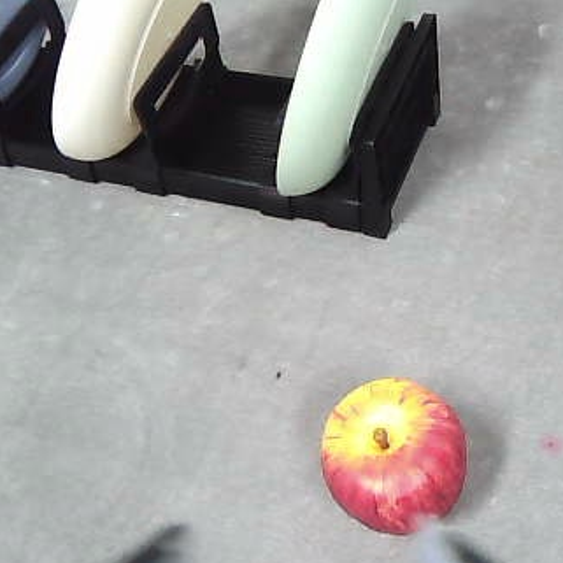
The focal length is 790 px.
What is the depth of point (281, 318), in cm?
48.7
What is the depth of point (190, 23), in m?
0.526
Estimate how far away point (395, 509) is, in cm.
36.1
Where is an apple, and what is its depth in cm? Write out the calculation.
Position in the image: (393, 444)
Opposite edges: (393, 377), (393, 532)
Span in pixels = 532 - 377 = 155 px
True span ≈ 7.4 cm
Distance = focal length · true span / span in pixels = 790 · 7.4 / 155 = 37.7 cm
